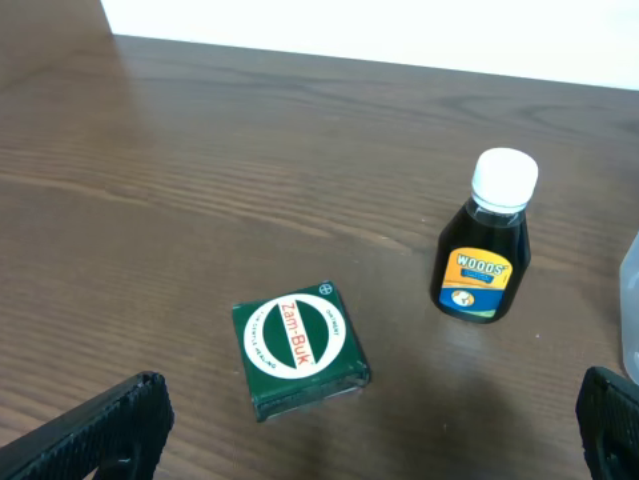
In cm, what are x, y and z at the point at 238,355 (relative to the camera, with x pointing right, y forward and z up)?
(-4.8, 26.7, -7.0)

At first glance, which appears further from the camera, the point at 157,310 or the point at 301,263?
the point at 301,263

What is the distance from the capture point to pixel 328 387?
23.0 cm

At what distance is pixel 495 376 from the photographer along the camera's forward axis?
0.244 metres

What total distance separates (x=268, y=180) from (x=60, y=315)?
0.616 feet

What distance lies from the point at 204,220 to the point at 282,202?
6.5cm

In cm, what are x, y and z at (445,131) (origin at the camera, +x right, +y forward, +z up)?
(13.4, 44.7, 11.5)

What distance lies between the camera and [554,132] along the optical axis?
0.436 metres

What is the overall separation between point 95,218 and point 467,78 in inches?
17.70

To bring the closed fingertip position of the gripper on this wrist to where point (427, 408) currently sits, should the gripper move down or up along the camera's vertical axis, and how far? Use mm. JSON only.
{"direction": "down", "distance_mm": 59}

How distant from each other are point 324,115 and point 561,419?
1.219 ft

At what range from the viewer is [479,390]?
23.9 centimetres

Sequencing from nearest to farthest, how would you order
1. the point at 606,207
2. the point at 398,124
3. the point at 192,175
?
the point at 606,207 < the point at 192,175 < the point at 398,124

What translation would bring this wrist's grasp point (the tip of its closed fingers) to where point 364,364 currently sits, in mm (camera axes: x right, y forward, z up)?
(16, 139, -34)

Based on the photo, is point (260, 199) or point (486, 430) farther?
point (260, 199)

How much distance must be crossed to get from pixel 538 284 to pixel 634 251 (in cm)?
6.5

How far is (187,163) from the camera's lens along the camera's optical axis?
1.385 feet

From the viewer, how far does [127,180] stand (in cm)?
40.6

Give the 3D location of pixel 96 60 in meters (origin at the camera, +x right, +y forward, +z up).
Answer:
(-0.300, 0.617, 0.243)

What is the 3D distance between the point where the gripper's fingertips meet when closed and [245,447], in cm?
15.8

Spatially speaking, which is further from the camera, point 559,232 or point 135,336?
point 559,232

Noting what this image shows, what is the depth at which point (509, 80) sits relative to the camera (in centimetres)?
53.0

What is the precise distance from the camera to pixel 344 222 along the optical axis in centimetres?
35.0

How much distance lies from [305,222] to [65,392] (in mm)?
191

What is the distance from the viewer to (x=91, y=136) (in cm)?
46.7

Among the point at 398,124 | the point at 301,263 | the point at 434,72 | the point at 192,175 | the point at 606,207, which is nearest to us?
the point at 301,263

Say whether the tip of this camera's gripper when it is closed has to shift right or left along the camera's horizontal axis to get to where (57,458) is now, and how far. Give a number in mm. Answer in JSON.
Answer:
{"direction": "left", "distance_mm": 49}
